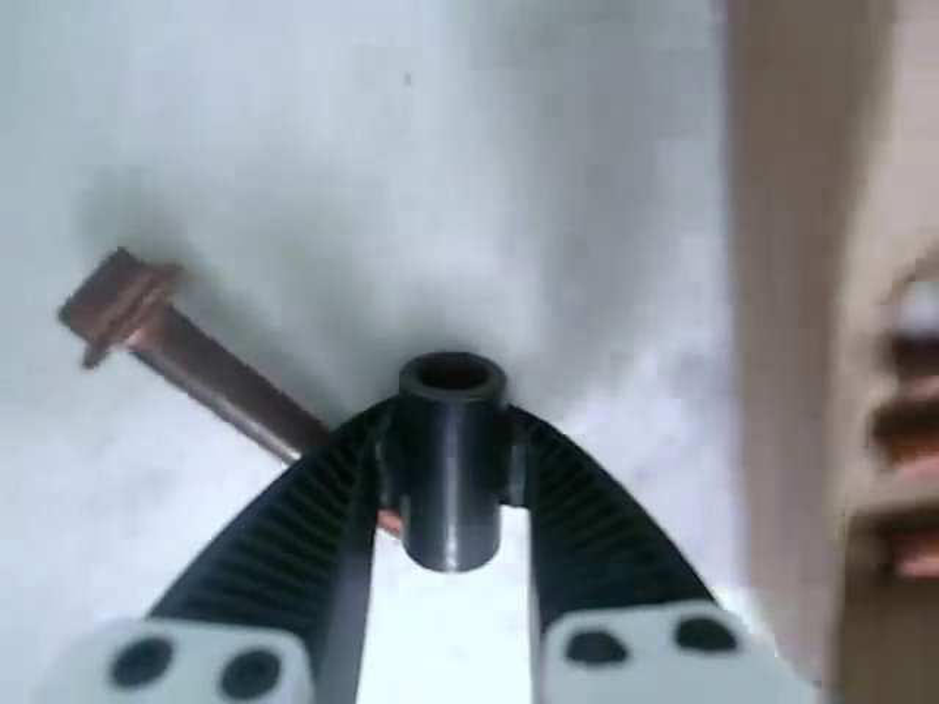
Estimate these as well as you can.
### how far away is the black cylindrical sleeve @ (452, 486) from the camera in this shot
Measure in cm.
Approx. 12.1 cm.

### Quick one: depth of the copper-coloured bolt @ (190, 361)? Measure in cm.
Approx. 12.0 cm.

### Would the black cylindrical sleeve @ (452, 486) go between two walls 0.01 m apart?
No.

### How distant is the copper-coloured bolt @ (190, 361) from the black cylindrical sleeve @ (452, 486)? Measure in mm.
Approx. 53 mm.

